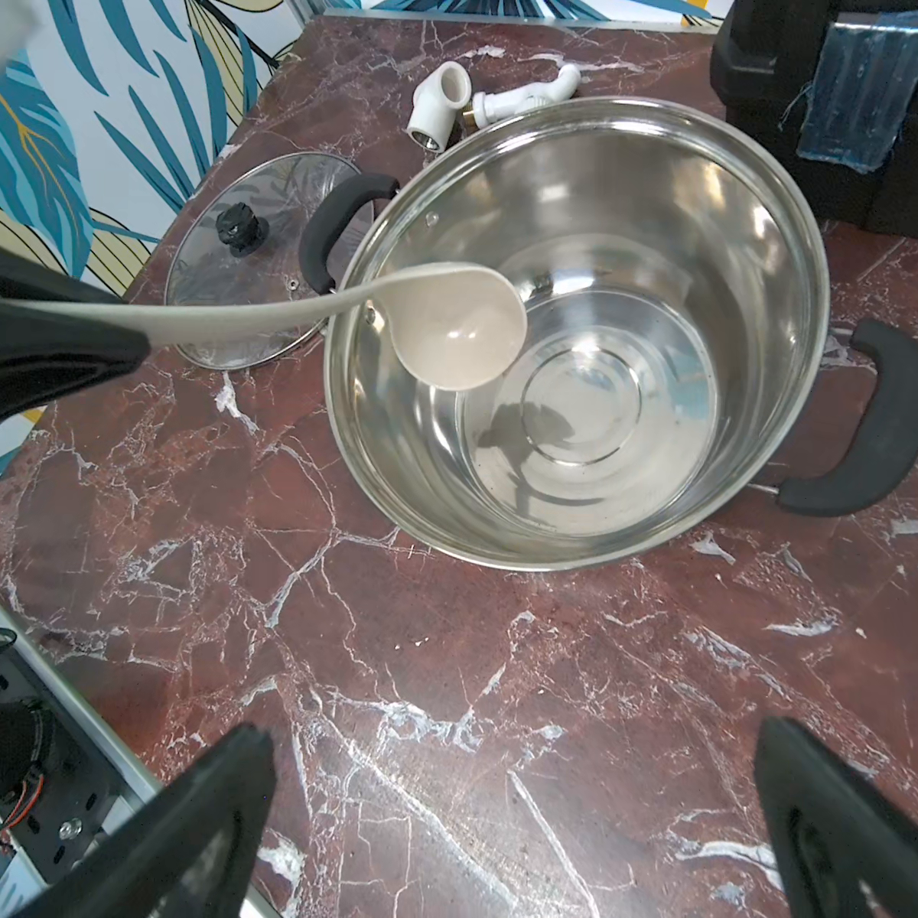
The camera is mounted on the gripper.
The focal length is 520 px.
(1) What is the forward (approach-axis) distance from the jaw tips to the pot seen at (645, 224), in cm? No need to be exact. Digits only.
Solution: 29
(2) What is the forward (approach-axis) distance from the jaw tips to the black handle seen at (895, 425), in cm? No need to be exact. Digits only.
Solution: 12
(3) What is the forward (approach-axis) distance from the jaw tips to the spoon, in cm? No need to be exact. Digits only.
Solution: 26
(4) Is the closest approach of the TCP's axis to the pot within 5 centimetres?
Solution: no
(5) Which way is the black handle seen at (895, 425) from the fingertips, left or right, and how far, in cm? No need to be exact. Digits only. Positive means left.
Solution: -15
